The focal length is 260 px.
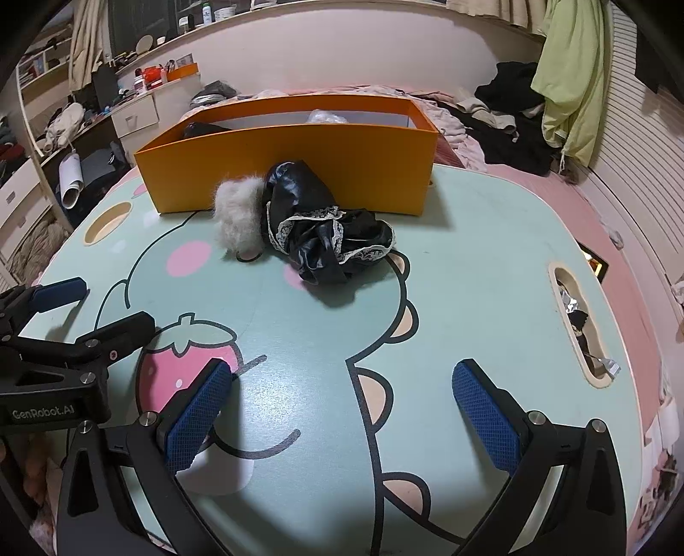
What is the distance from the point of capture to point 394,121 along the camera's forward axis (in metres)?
0.224

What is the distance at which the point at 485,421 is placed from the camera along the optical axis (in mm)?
71

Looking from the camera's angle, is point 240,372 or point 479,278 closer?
point 240,372

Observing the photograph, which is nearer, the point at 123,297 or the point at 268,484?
the point at 268,484

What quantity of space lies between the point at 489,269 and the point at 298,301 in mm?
123

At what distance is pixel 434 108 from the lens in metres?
0.805

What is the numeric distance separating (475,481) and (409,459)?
34 millimetres

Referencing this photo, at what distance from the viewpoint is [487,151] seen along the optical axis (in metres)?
0.659

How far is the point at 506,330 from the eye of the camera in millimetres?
123

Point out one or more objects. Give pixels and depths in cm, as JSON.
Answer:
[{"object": "clip", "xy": [236, 215], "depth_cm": 15.7}, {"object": "box", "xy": [370, 165], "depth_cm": 15.7}, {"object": "cloth", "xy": [316, 227], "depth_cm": 13.9}, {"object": "table", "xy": [470, 265], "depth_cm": 15.4}]

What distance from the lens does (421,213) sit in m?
0.184

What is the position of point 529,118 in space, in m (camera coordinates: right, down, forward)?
(0.776, -0.657, 0.676)

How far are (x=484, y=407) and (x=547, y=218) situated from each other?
0.731 ft

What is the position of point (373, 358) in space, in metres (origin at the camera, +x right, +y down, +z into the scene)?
(0.018, 0.036, 0.119)

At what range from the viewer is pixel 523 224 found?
0.183 m

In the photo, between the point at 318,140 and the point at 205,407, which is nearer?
the point at 205,407

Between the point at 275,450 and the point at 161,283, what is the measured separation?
136 mm

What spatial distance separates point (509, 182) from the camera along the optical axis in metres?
0.230
